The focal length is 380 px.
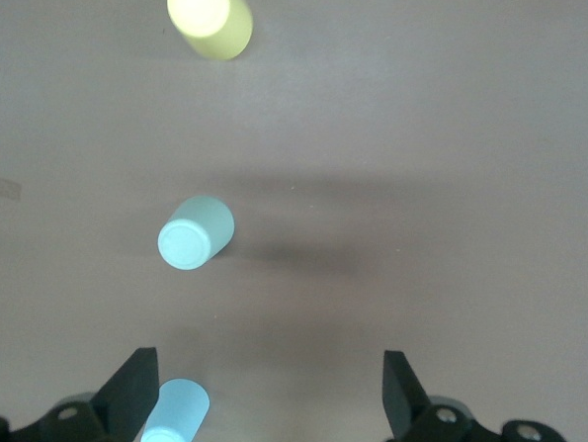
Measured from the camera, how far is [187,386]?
1.757 feet

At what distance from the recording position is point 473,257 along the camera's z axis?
482 millimetres

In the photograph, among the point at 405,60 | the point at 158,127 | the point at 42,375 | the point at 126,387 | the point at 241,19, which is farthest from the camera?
the point at 42,375

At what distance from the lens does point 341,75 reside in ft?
1.41

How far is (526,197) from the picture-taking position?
0.46 metres

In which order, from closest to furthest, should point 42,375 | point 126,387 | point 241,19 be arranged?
point 126,387 → point 241,19 → point 42,375

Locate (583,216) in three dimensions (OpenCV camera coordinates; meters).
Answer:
(0.359, -0.006, 0.464)

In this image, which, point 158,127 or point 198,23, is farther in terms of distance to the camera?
point 158,127

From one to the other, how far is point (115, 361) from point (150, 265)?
15.8 cm

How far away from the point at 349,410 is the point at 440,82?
17.92 inches

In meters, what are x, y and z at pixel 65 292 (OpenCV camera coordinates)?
(-0.304, 0.095, 0.511)

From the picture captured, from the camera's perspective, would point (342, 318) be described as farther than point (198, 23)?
Yes

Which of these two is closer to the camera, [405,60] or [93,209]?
[405,60]

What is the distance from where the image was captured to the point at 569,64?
420 mm

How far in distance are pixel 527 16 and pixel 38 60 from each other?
21.59 inches

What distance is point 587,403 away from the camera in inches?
21.00

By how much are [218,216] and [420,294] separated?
27.7 cm

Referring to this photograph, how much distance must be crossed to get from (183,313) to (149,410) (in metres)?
0.39

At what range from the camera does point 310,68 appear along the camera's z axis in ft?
1.41

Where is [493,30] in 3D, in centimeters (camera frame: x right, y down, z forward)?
(22.0, -21.0, 41.3)

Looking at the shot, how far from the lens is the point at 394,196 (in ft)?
1.52

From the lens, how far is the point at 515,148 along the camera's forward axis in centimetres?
44.5

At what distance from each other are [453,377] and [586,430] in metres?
0.22
